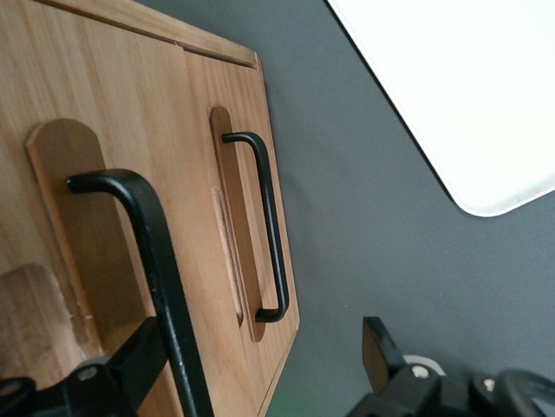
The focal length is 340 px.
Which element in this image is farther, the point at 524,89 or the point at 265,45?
the point at 265,45

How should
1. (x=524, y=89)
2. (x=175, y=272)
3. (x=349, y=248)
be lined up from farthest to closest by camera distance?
(x=349, y=248) → (x=524, y=89) → (x=175, y=272)

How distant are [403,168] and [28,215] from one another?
1.091 feet

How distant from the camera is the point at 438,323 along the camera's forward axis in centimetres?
40.1

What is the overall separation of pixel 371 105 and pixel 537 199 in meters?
0.19

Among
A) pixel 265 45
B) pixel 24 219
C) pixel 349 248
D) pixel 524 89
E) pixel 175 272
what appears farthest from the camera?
pixel 349 248

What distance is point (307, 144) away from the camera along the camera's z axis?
0.39 metres

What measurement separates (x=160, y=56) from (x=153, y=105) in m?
0.03

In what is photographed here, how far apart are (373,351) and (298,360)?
15.85 inches

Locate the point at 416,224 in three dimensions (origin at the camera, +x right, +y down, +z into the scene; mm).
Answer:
(152, 18, 374)

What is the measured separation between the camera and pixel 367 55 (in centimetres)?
33.5

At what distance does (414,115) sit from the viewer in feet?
1.11

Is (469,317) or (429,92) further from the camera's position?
(469,317)

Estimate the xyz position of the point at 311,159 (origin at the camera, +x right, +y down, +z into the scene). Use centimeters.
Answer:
(3.5, -5.7, 38.9)

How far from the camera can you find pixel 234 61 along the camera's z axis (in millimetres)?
309

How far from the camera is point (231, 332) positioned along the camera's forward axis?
0.26 metres

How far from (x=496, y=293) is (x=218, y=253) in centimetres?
31.7

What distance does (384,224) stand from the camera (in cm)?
38.5

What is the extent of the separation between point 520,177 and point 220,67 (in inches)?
11.96

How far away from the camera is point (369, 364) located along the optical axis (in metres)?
0.12

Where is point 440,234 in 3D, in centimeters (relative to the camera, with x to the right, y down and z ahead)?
(17.6, 2.9, 37.0)

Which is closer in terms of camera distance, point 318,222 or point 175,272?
point 175,272

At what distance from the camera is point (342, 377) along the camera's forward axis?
46.6 centimetres
